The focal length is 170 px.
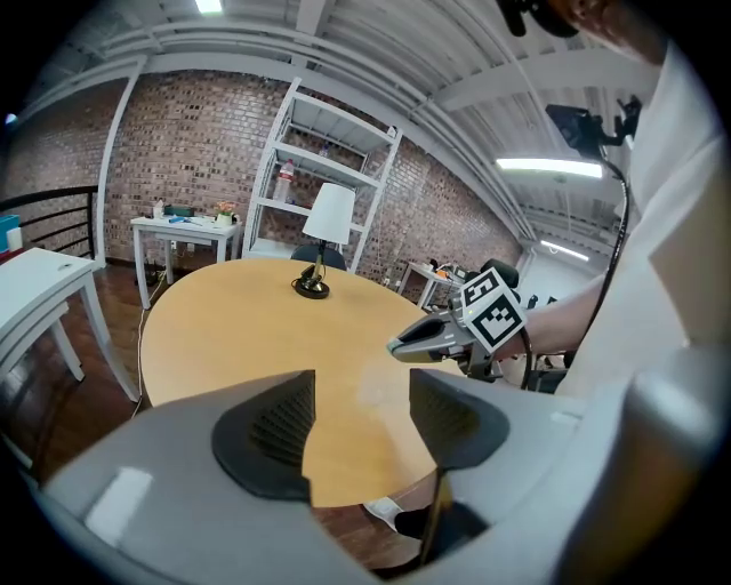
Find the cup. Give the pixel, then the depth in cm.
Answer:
(374, 386), 33.3 cm

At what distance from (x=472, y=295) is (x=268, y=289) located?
1.910ft

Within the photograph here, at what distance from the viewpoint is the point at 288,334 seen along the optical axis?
392 mm

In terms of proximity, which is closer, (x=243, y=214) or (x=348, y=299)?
(x=348, y=299)

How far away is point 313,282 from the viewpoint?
603 mm

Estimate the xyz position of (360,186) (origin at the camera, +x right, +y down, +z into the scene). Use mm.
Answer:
(-67, -1181, 1773)

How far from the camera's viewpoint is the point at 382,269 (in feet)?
8.622

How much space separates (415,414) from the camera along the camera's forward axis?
4.35 inches

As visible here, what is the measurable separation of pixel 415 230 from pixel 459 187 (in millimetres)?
1249

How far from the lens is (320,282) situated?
2.147ft

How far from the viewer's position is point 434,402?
0.095 meters

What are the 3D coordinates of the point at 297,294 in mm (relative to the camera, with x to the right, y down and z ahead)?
(-243, 11, 586)

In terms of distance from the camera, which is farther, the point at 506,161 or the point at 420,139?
the point at 420,139

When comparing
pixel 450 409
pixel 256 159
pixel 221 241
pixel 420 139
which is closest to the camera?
pixel 450 409

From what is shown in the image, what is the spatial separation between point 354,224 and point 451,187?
2.210 m

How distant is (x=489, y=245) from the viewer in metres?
3.670

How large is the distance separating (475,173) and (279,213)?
121.23 inches

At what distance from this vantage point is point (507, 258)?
447.3 cm
